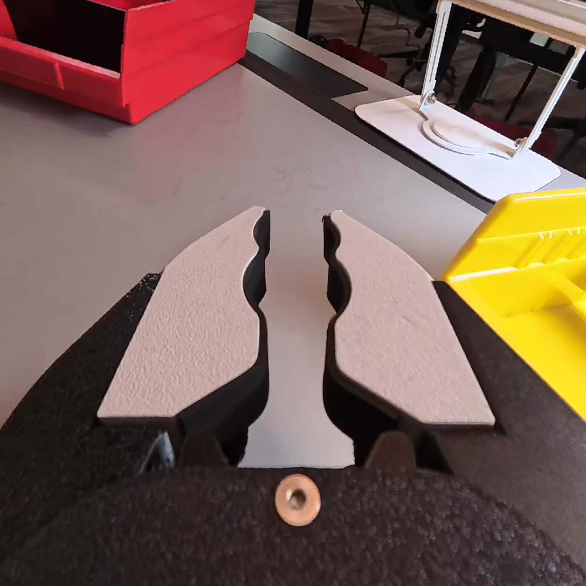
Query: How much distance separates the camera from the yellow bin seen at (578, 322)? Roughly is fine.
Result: Maybe 11 in.
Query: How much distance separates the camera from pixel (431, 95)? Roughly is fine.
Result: Maybe 18 in.
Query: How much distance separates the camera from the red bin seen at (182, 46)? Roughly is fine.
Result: Maybe 14 in.
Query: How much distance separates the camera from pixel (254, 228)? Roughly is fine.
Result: Maybe 4 in.
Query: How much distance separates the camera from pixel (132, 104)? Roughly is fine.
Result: Maybe 13 in.
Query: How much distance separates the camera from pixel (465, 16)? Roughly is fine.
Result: Maybe 62 in.
